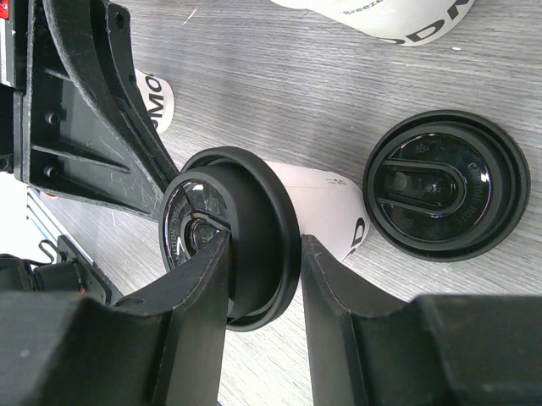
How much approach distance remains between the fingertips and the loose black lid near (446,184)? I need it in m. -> 0.041m.
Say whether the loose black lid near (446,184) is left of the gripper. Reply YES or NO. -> NO.
